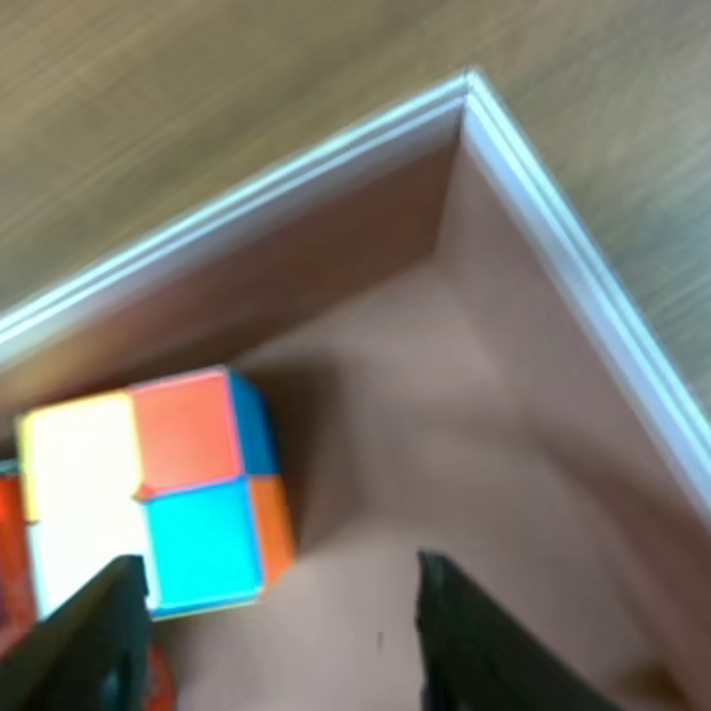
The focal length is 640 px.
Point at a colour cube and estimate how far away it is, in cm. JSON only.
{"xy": [153, 482], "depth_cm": 15.2}
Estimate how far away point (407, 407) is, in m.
0.195
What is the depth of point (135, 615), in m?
0.086
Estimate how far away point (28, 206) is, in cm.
23.1
